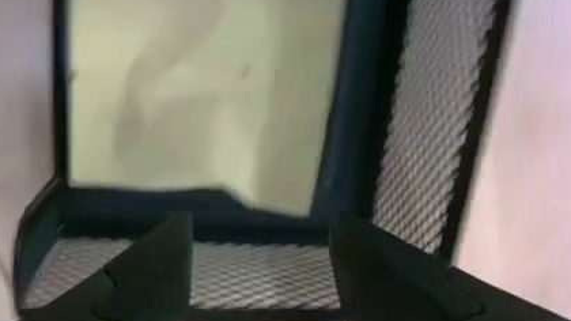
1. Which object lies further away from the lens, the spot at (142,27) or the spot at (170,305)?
Looks like the spot at (142,27).
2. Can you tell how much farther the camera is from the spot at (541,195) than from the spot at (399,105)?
Just about 3.4 cm.
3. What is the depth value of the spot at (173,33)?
The depth is 12.6 cm.
